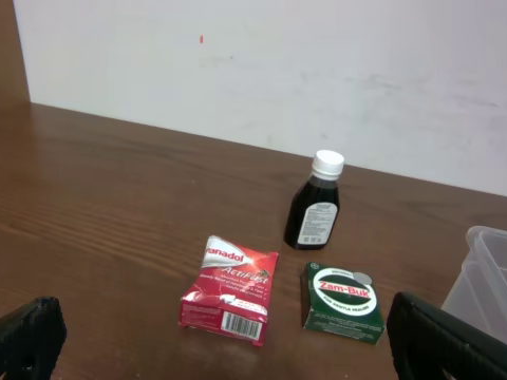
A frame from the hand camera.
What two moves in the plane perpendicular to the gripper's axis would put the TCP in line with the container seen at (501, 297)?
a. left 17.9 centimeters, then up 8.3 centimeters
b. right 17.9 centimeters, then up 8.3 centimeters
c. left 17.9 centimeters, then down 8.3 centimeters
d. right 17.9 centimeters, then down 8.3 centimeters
d. right 17.9 centimeters, then down 8.3 centimeters
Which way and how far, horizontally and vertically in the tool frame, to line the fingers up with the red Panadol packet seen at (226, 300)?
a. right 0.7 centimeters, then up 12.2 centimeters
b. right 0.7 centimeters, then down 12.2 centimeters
b. right 0.7 centimeters, then down 12.2 centimeters
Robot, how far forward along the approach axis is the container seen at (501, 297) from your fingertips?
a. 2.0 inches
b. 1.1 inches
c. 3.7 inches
c. 3.7 inches
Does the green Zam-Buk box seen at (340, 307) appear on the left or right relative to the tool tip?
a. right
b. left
a. right
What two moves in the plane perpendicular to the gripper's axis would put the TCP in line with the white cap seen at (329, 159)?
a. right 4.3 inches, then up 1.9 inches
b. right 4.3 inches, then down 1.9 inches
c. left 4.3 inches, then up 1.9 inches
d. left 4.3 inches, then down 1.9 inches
b. right 4.3 inches, then down 1.9 inches
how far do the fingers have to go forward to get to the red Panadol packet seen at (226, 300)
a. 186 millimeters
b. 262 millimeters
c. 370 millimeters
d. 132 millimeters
d. 132 millimeters
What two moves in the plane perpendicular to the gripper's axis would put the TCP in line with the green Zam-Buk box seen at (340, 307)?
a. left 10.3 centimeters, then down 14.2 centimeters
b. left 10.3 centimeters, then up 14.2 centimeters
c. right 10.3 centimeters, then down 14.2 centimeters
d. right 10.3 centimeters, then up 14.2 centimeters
c. right 10.3 centimeters, then down 14.2 centimeters
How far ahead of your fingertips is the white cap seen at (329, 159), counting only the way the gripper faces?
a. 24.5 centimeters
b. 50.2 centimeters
a. 24.5 centimeters
